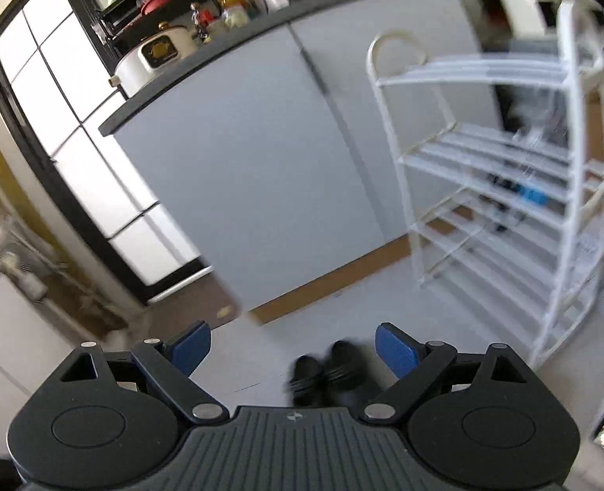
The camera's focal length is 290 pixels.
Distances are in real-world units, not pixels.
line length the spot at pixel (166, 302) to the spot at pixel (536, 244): 162.3 cm
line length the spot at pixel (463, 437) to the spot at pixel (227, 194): 69.7 cm
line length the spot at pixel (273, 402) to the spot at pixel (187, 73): 83.2 cm
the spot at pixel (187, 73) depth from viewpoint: 51.7 cm
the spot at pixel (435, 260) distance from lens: 82.2 cm
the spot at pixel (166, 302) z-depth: 140.1 cm
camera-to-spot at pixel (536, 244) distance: 65.4 cm
